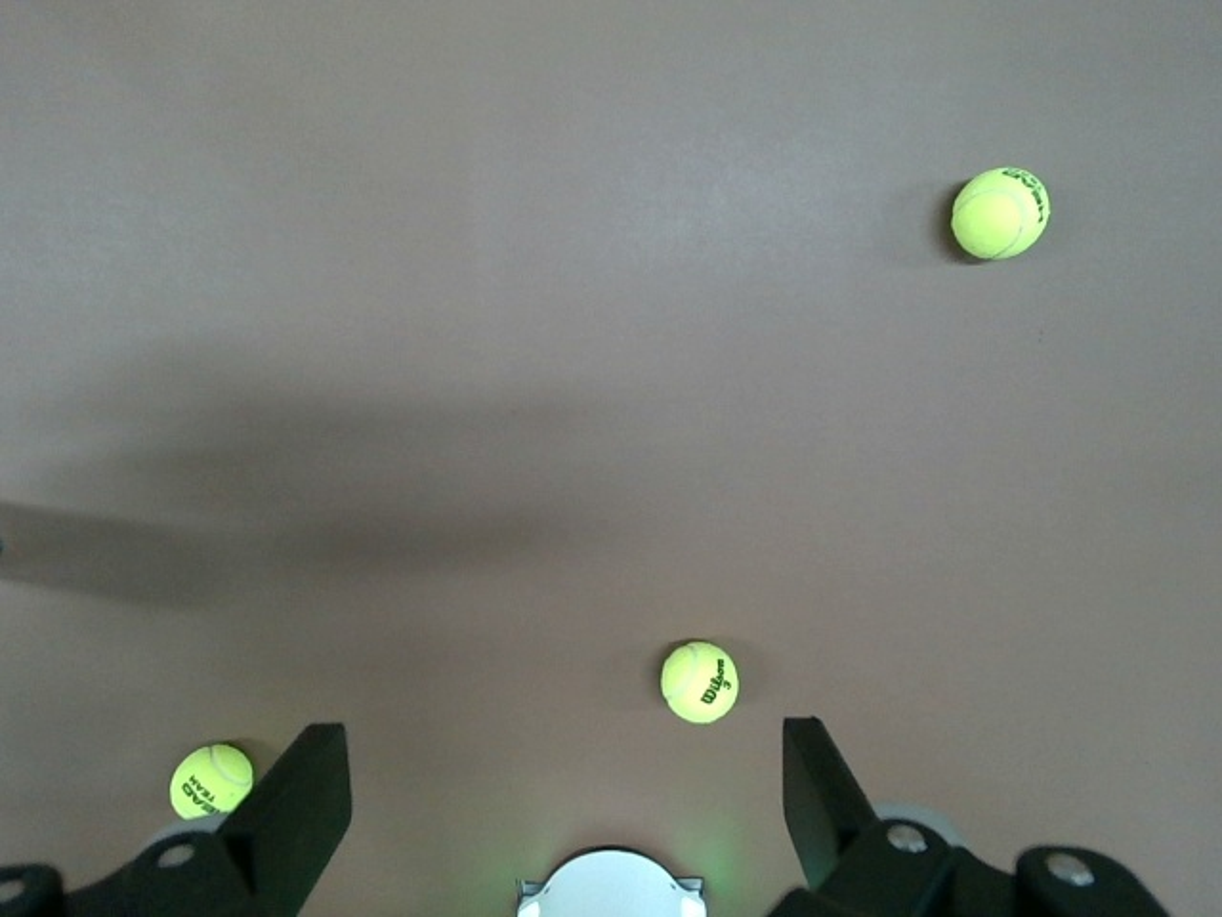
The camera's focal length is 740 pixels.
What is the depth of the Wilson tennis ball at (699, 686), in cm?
62.1
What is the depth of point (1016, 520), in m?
0.656
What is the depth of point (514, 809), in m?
0.733
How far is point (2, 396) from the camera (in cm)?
63.4
